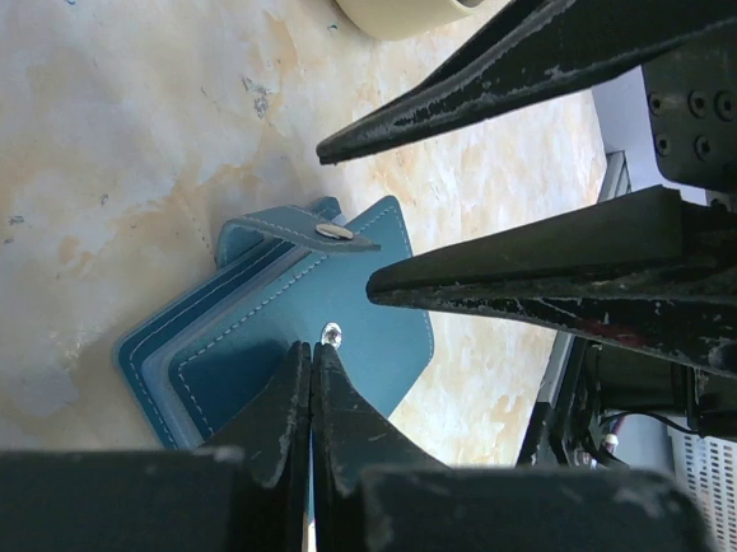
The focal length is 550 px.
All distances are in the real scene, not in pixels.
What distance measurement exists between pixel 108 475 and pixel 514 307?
99 millimetres

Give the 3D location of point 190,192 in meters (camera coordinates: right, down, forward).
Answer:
(-0.051, -0.024, 0.152)

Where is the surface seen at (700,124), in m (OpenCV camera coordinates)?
(0.072, -0.033, 0.127)

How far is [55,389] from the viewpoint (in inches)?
4.59

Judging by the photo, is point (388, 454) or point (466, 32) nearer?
point (388, 454)

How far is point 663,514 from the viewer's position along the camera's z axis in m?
0.033

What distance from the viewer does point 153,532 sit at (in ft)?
0.096

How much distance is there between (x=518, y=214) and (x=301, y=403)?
304mm

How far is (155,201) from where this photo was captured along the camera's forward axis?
0.142 metres

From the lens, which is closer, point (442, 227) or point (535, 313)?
point (535, 313)

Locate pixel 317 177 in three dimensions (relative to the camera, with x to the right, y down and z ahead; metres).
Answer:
(-0.019, -0.036, 0.200)

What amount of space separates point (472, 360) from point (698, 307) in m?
0.210

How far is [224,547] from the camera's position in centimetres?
3.2

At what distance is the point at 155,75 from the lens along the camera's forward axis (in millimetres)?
144

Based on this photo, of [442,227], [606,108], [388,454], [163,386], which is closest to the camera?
[388,454]

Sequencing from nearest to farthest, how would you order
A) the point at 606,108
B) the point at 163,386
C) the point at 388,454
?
the point at 388,454, the point at 163,386, the point at 606,108

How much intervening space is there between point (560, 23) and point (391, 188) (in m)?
0.153

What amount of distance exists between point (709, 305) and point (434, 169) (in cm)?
19.2

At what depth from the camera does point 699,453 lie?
763 mm

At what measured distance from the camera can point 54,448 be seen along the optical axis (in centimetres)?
11.5

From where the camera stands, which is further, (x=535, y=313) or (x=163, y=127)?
(x=163, y=127)

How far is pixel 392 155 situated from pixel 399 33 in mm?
49

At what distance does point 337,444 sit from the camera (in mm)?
80
